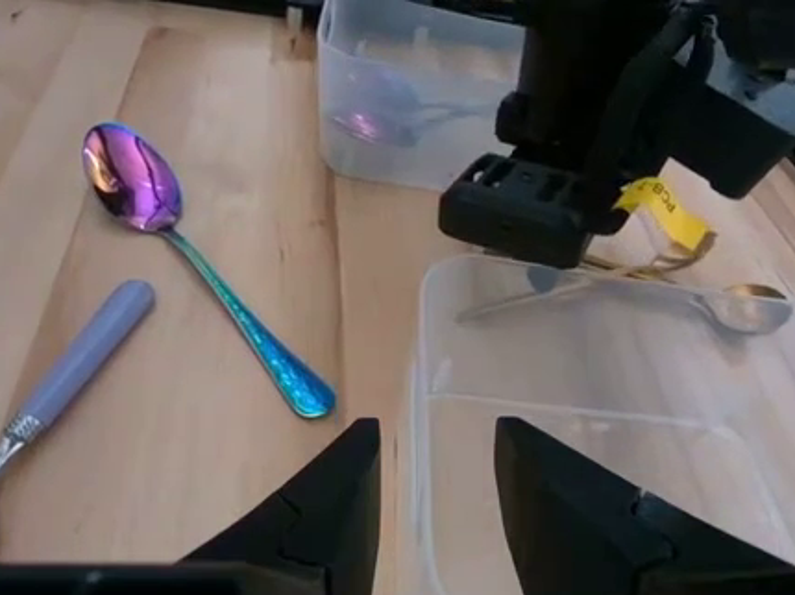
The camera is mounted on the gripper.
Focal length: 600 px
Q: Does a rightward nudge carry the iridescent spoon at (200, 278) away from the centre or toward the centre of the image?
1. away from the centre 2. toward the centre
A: 2. toward the centre
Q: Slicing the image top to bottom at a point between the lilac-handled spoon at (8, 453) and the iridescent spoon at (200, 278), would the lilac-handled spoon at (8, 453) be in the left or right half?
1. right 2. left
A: 2. left
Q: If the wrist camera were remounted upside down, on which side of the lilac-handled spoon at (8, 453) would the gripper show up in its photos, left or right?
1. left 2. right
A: 1. left
